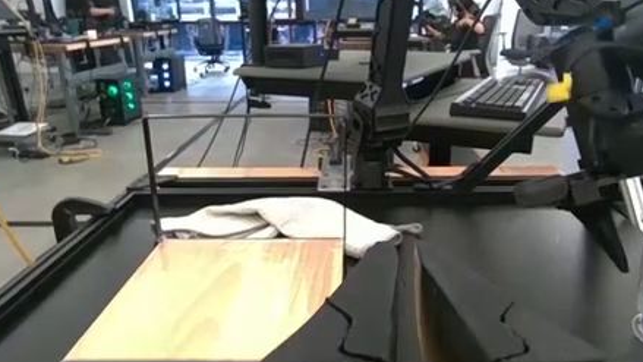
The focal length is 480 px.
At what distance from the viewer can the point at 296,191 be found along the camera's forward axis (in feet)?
2.489

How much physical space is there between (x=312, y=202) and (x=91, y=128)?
473.4cm

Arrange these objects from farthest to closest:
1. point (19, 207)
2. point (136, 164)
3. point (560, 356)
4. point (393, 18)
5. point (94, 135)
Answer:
point (94, 135) > point (136, 164) > point (19, 207) > point (393, 18) > point (560, 356)

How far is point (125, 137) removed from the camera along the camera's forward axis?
14.788 feet

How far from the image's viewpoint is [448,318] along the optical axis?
0.248ft

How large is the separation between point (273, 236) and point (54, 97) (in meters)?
4.622

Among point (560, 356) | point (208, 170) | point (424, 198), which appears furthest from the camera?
point (208, 170)

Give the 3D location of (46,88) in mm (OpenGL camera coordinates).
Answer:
(-2442, 822, -4427)

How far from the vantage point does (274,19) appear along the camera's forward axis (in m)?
1.223

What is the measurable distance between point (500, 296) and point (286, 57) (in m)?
1.165

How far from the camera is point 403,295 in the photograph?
1.579ft

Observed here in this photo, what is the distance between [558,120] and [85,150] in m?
3.914

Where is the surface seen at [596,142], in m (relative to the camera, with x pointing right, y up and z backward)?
(0.228, 0.032, -0.374)

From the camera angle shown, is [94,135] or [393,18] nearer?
[393,18]

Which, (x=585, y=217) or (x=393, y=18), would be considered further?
(x=393, y=18)

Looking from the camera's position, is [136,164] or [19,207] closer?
[19,207]

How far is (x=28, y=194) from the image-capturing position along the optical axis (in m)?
3.189

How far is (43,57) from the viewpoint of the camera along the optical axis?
423.0cm

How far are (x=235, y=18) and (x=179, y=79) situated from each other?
90.5cm

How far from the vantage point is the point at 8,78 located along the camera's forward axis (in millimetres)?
4240

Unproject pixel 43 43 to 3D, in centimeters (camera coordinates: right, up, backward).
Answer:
(-232.8, 115.7, -417.7)

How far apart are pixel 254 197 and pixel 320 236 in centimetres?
21.8

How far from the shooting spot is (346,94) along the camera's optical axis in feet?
3.459
